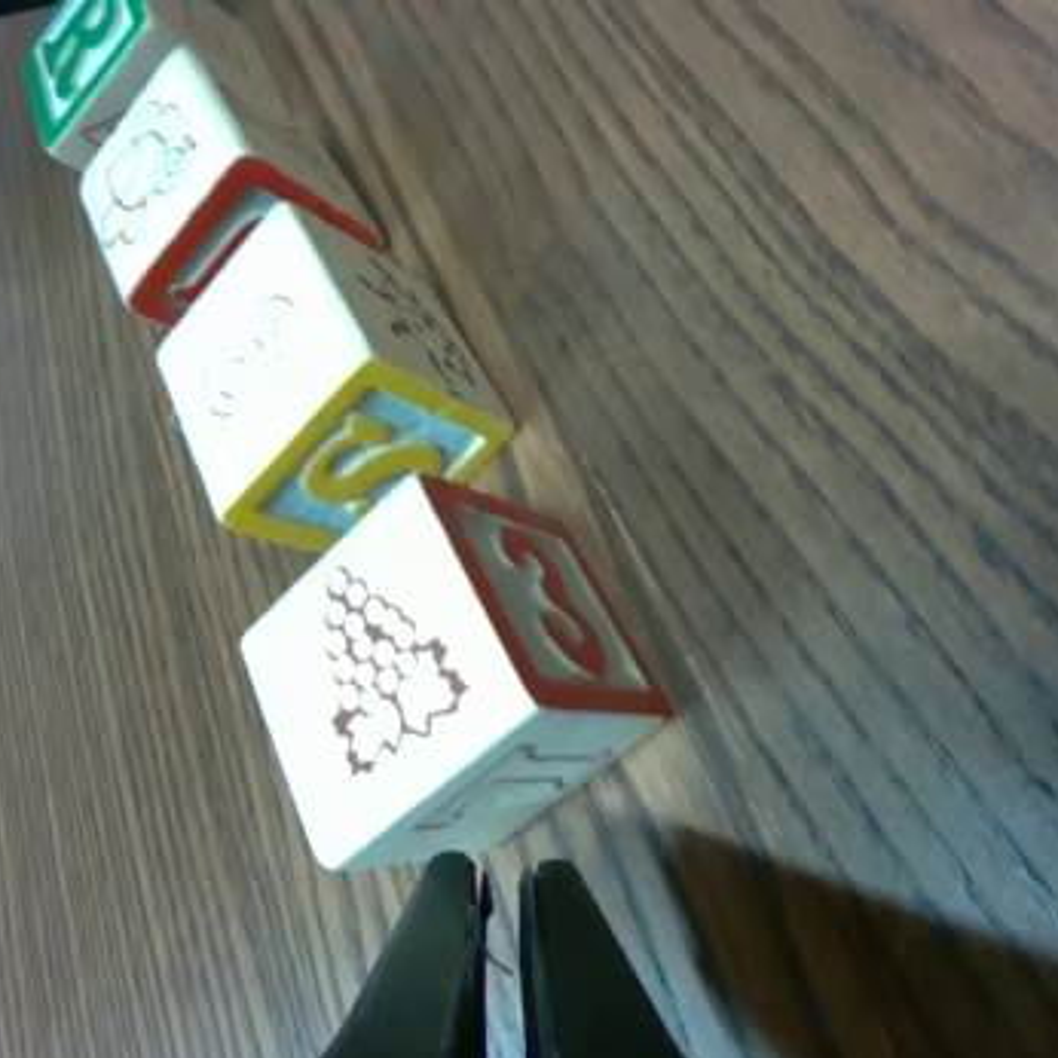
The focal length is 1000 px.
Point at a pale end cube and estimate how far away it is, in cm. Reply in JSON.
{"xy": [454, 686], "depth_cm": 9.5}
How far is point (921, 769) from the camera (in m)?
0.098
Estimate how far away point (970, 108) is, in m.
0.108
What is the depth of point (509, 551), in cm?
10.9
